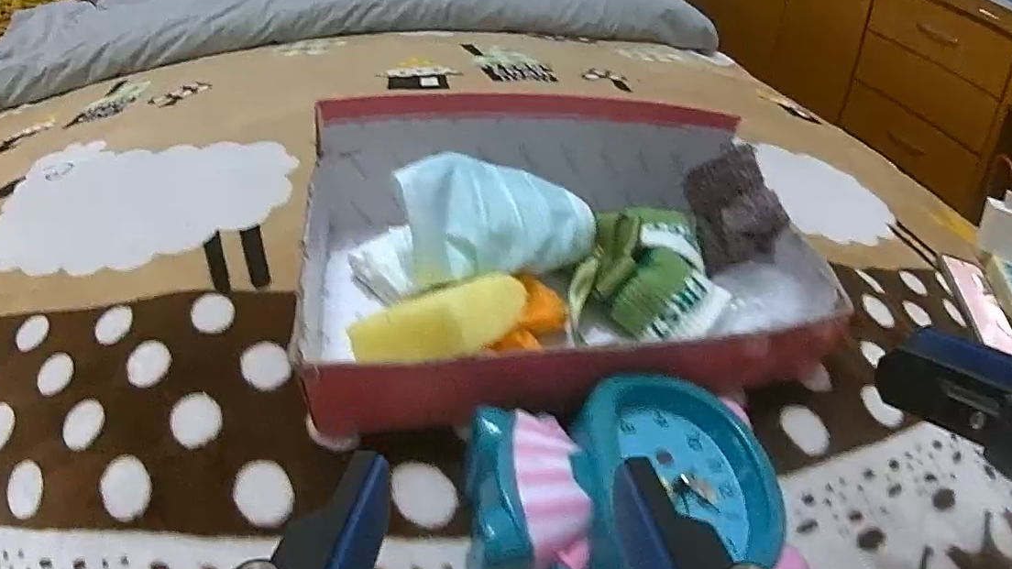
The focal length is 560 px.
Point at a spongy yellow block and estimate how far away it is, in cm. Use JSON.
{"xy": [456, 320], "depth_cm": 21.3}
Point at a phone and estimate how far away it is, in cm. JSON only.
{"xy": [976, 287], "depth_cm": 39.9}
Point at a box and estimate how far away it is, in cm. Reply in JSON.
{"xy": [620, 154], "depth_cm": 35.3}
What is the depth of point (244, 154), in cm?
44.6
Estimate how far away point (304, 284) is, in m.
0.242
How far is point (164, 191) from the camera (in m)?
0.393
